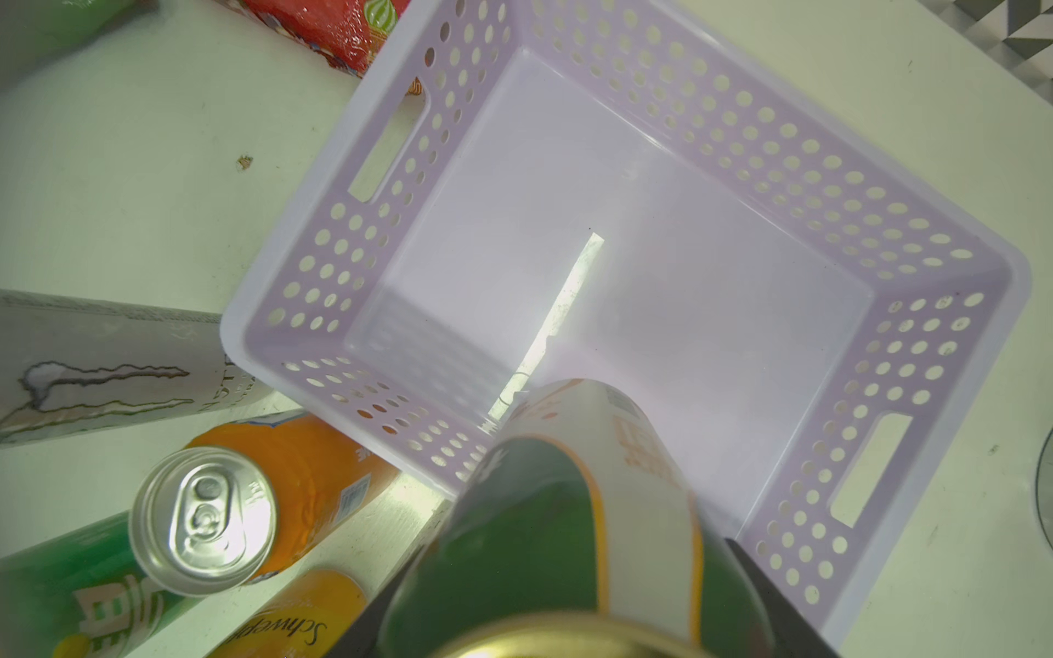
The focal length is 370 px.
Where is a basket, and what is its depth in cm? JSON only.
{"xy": [740, 141], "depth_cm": 22.4}
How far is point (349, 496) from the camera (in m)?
0.183
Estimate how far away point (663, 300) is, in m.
0.267
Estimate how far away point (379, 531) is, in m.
0.254
